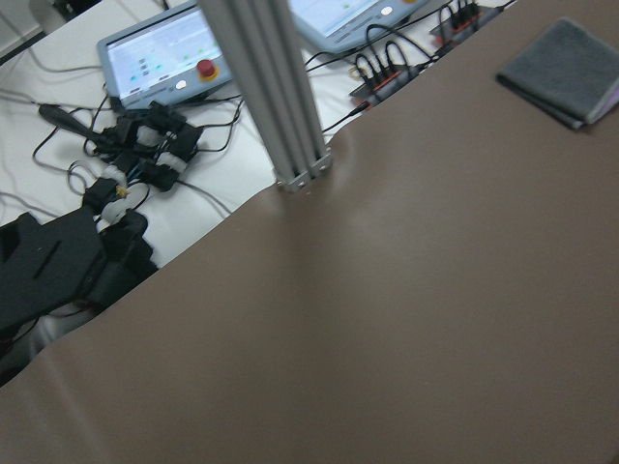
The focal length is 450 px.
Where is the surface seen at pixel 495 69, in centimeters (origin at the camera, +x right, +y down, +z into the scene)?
(23.0, -20.6, 55.7)

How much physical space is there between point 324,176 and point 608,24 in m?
0.408

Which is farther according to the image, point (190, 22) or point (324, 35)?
point (190, 22)

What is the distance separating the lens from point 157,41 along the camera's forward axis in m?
0.800

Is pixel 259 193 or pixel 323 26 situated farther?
pixel 323 26

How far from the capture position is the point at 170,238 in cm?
65.5

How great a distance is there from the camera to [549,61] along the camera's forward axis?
53.5 centimetres

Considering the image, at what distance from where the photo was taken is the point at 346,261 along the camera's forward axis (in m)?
0.482

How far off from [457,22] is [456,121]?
0.245 metres

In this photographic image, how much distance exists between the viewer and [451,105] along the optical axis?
546 mm

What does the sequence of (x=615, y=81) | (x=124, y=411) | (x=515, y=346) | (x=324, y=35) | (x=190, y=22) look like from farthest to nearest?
(x=190, y=22)
(x=324, y=35)
(x=615, y=81)
(x=124, y=411)
(x=515, y=346)

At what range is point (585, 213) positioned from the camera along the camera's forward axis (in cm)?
46.3

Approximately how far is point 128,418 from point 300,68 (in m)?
0.378

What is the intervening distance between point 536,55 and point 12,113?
86.8 cm

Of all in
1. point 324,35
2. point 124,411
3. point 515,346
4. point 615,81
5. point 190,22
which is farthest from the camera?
point 190,22

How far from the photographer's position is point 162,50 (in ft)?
2.581

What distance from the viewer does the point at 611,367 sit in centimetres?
39.9

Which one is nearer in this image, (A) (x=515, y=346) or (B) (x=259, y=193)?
(A) (x=515, y=346)

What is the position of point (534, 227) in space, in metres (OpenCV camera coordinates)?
(0.232, -0.007, 0.465)

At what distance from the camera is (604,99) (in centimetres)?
50.2

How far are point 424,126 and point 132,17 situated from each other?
669mm

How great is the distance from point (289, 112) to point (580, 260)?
0.320 metres

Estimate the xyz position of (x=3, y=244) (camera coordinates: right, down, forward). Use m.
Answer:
(-0.372, 0.011, 0.543)
